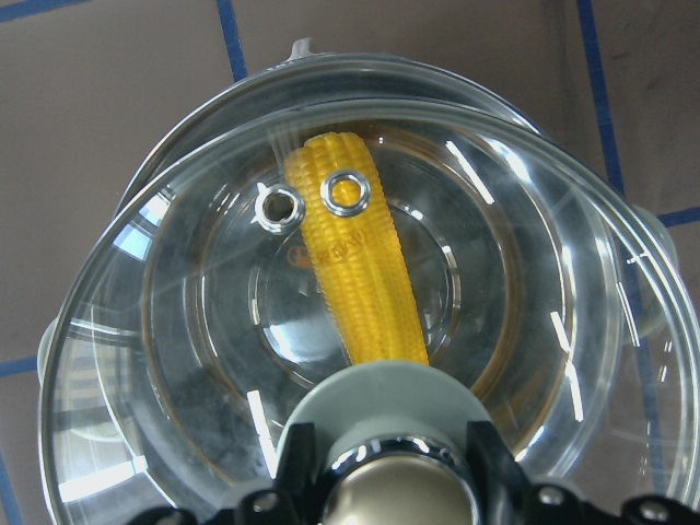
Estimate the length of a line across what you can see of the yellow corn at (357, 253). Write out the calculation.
Physical size ≈ 4.7 cm
Opposite edges: (314, 268), (398, 241)
Size in pixels = √((398 − 314)² + (268 − 241)²) = 88 px
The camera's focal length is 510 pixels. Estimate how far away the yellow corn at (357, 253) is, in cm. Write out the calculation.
Distance from the camera = focal length × physical size / size in pixels = 510 × 4.7 / 88 = 27.2 cm
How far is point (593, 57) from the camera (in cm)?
35.0
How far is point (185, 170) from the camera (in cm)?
19.5
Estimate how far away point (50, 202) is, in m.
0.35
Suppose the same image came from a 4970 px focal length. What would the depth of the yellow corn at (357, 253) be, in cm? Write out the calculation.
Distance from the camera = focal length × physical size / size in pixels = 4970 × 4.7 / 88 = 265.4 cm
